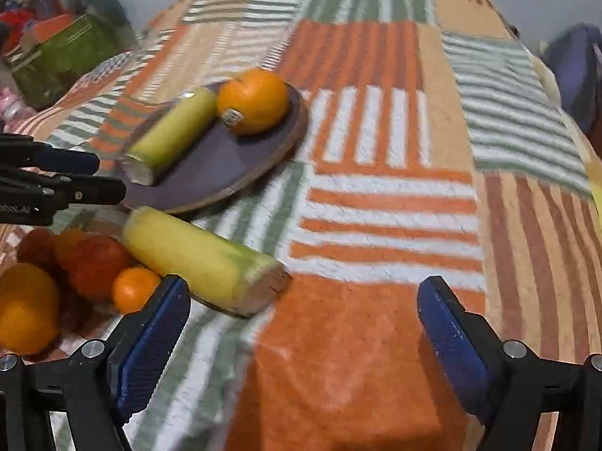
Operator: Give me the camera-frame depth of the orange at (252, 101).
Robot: 262 mm
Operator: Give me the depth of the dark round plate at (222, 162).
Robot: 278 mm
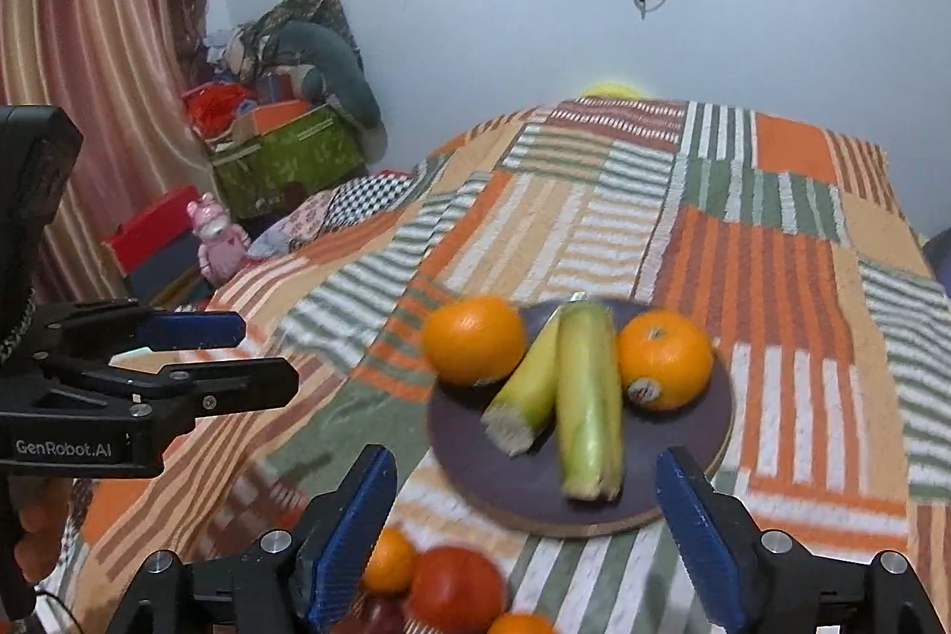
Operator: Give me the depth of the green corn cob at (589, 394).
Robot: 227 mm
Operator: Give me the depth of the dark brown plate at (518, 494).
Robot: 229 mm
